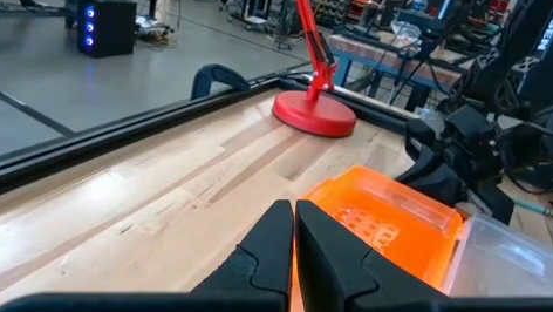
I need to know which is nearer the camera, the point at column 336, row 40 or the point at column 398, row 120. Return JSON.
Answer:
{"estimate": "point at column 398, row 120"}
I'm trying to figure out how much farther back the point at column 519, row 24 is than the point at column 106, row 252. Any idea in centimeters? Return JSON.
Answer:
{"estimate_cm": 22.8}
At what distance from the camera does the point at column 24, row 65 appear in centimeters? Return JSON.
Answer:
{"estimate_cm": 289.0}
